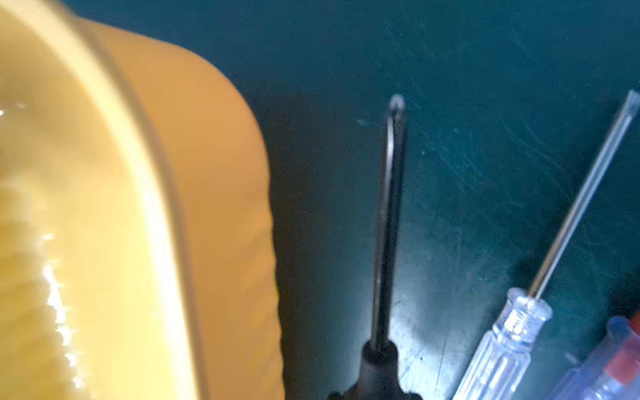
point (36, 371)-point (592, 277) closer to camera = point (592, 277)
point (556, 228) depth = 11.4 cm
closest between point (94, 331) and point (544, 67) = point (544, 67)
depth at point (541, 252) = 11.6 cm
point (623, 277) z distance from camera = 10.6 cm
